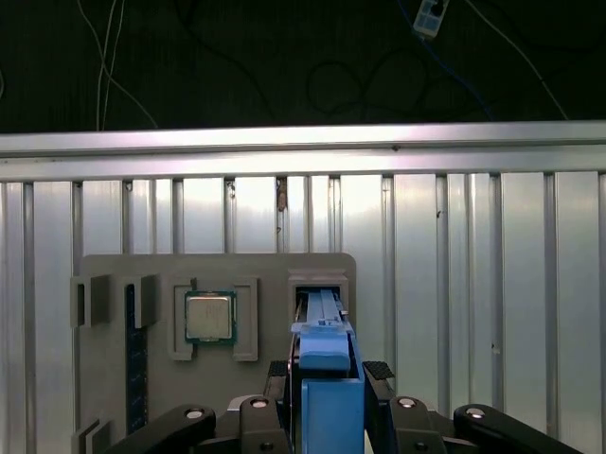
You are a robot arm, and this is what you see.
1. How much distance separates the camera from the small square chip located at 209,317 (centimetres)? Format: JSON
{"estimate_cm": 26.4}
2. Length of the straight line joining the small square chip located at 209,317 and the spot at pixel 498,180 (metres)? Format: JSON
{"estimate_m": 0.236}
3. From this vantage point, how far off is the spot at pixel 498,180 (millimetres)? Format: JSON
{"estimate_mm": 282}
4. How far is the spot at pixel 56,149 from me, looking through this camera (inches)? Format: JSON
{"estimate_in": 11.3}
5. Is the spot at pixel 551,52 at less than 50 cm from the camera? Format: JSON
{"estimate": false}
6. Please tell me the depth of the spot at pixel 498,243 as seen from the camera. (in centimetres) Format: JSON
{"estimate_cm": 28.0}
